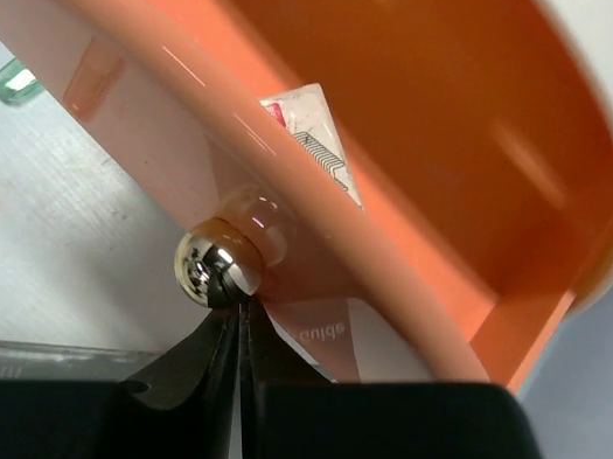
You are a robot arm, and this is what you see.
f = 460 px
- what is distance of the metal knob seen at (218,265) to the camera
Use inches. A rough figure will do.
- 5 in
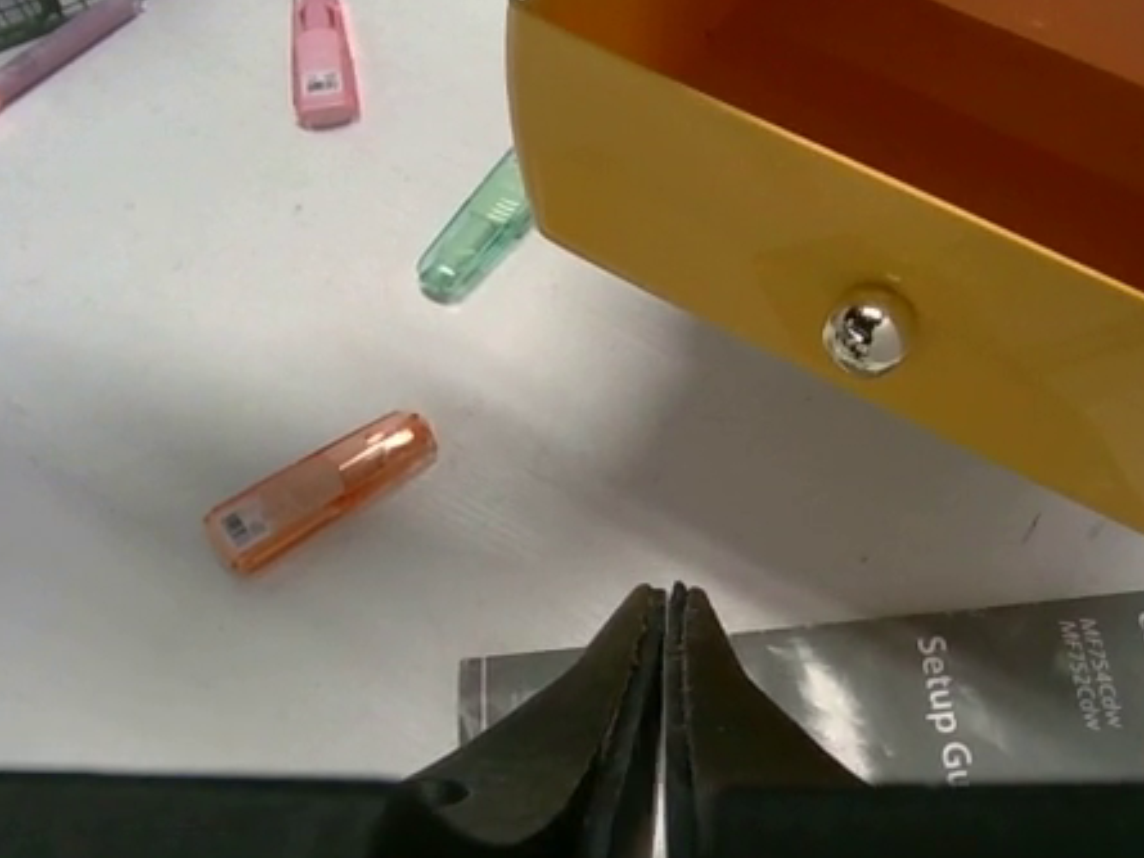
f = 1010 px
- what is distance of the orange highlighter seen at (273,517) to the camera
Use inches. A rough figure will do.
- 14 in
